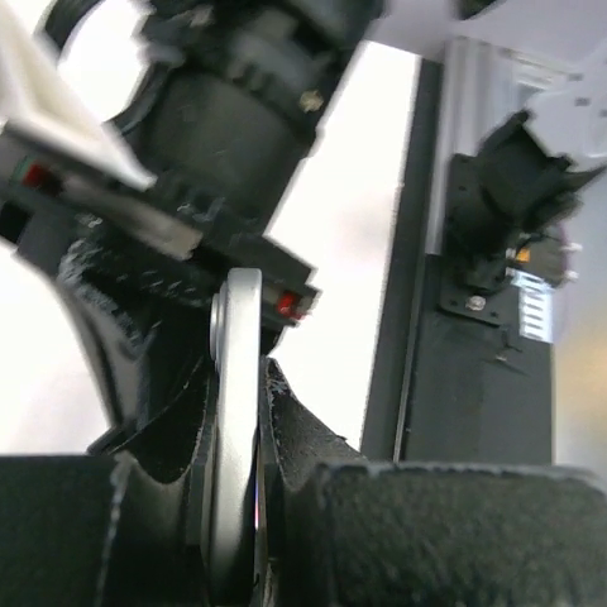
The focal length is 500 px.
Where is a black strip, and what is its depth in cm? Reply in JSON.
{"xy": [387, 401], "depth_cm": 43.0}
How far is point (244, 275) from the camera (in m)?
0.120
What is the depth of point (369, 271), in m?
0.480
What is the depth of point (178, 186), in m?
0.117
